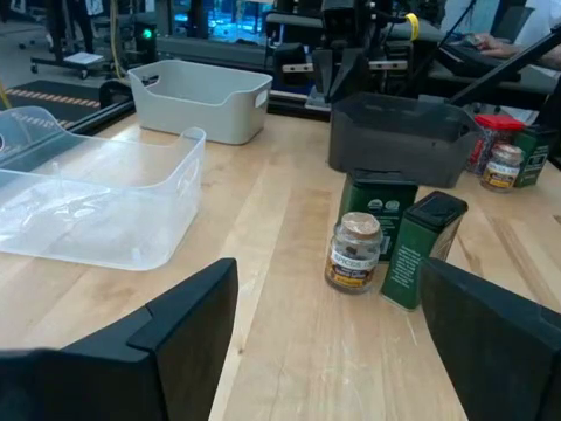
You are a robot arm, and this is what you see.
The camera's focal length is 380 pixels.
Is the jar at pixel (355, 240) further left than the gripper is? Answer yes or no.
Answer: no
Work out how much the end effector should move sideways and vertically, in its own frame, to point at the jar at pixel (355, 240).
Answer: Go 4.0 centimeters to the right and 6.3 centimeters down.
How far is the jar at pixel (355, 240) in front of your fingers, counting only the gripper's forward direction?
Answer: Around 17.2 centimeters to go.
